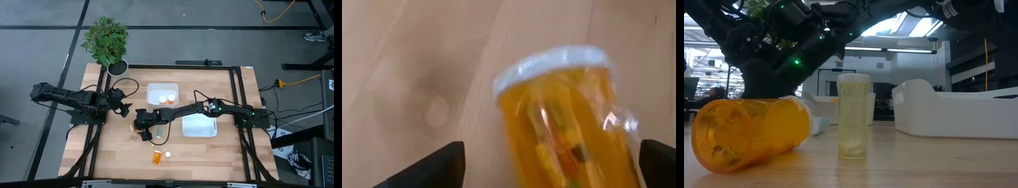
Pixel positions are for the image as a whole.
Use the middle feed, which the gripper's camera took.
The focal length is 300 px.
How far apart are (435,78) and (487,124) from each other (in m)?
0.033

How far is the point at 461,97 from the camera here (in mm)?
136

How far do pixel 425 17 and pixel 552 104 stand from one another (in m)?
0.089

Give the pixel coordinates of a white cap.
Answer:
(555, 62)

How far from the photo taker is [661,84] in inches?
5.59

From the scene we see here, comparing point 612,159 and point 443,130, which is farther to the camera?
point 443,130

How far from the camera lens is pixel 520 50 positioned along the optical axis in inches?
5.83

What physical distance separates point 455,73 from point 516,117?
0.049m

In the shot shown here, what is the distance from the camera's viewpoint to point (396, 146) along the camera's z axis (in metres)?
0.126

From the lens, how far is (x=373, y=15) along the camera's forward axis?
154mm

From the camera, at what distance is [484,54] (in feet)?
0.480

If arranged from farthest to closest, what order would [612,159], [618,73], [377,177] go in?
[618,73], [377,177], [612,159]

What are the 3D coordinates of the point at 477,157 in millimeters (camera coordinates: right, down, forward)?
(-13, 27, 125)

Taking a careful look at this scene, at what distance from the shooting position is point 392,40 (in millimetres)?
148

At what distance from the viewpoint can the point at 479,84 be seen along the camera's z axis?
13.9cm

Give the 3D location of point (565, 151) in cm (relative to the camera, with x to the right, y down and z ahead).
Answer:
(1.9, 1.9, 9.6)

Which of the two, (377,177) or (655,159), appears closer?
(655,159)

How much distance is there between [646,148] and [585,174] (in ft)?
0.090
